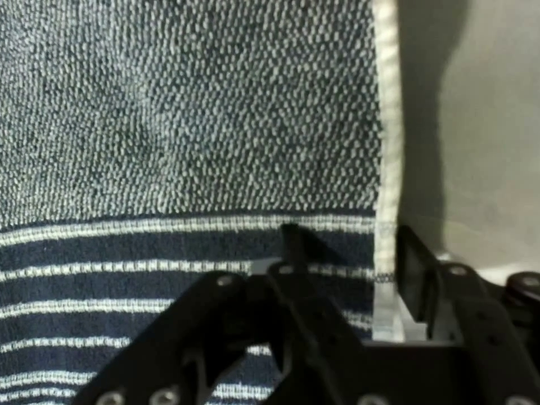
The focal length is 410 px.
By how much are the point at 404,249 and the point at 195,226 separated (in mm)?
88

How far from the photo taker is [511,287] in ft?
0.387

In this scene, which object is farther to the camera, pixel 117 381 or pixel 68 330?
pixel 68 330

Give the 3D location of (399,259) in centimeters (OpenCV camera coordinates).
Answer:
(4.9, 2.2, 15.7)

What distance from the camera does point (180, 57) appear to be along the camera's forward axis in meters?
0.165

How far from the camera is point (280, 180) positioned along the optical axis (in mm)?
164

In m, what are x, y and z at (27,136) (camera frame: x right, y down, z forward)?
(-0.114, -0.031, 0.194)

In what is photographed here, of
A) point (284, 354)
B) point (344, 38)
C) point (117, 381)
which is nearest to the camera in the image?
point (117, 381)

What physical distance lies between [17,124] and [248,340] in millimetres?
156

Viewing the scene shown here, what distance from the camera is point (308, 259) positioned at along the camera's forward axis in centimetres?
17.0

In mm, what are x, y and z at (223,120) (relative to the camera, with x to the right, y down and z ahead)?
(-18, -33, 163)

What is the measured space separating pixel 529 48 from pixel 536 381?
124mm

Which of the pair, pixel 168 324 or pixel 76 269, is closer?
pixel 168 324

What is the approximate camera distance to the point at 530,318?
0.372ft

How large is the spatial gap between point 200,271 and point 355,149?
0.086m

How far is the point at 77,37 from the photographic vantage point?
0.574ft

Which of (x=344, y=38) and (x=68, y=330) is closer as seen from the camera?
(x=344, y=38)

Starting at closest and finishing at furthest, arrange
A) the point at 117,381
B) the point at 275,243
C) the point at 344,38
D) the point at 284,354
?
the point at 117,381, the point at 284,354, the point at 344,38, the point at 275,243

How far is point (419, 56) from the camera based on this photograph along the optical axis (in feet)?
0.518

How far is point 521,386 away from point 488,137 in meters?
0.111

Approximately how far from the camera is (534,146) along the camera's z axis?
15.6 centimetres

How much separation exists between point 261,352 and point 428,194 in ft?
0.332

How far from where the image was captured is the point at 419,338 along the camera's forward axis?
17.6 centimetres
